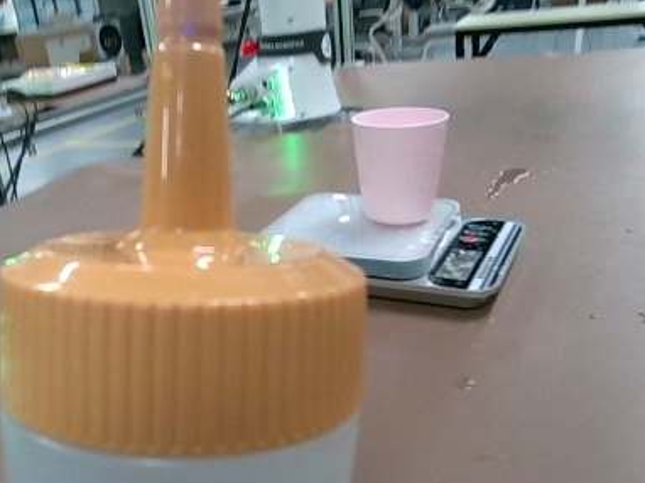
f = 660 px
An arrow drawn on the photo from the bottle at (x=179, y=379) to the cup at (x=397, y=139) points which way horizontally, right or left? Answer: Right.
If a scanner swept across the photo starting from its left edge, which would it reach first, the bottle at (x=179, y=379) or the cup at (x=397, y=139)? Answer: The bottle.
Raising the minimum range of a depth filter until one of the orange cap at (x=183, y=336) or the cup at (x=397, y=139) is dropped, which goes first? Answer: The orange cap.
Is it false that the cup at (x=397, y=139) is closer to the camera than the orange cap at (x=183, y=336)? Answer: Yes.
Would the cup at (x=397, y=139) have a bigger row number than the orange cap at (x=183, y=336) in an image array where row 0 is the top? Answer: No.
